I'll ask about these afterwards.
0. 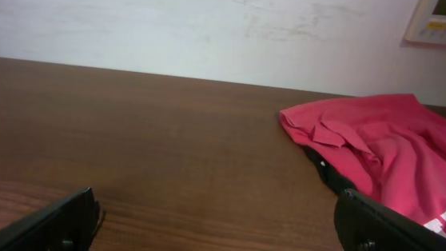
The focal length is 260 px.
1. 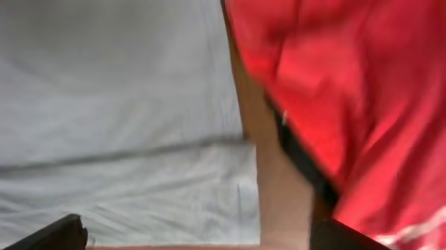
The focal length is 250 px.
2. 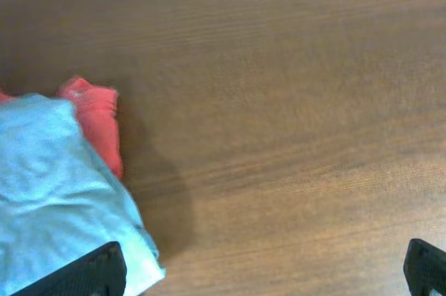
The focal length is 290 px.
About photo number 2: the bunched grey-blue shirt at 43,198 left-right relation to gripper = Left
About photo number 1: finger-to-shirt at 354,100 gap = 209 millimeters
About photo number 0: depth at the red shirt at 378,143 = 378 millimeters
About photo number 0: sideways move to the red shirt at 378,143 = Right by 237 millimeters
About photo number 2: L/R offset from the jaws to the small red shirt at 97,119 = Left by 161 millimeters
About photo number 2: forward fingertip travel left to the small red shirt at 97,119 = 190 millimeters
